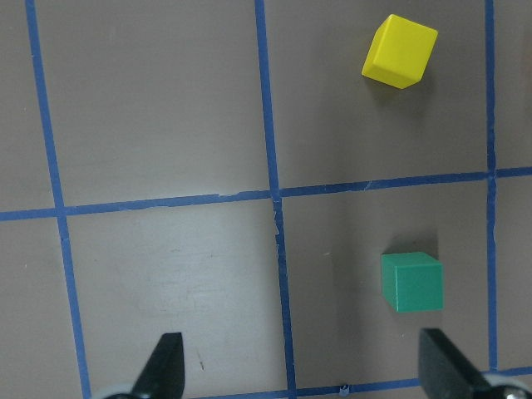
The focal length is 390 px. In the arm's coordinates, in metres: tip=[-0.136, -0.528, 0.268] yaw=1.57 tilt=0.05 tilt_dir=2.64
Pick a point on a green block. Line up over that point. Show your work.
Green block: pixel (412, 276)
Going straight down, the gripper lands at: (275, 234)
Offset right in the picture ~ 0.136 m
Offset up in the picture ~ -0.038 m
Picture right, in the arm's axes = (cos(yaw), sin(yaw)) = (cos(1.57), sin(1.57)) = (0.001, 1.000)
Picture up, in the arm's axes = (-sin(yaw), cos(yaw)) = (-1.000, 0.001)
Move = offset right * picture right + offset up * picture up = 0.136 * (0.001, 1.000) + (-0.038) * (-1.000, 0.001) = (0.038, 0.136) m
Target = tip + move = (-0.136, -0.528) + (0.038, 0.136) = (-0.098, -0.392) m
Distance to move = sqrt(0.038**2 + 0.136**2) = 0.141 m
Lined up before moving (within 0.02 m)? 0.141 >= 0.02, so no
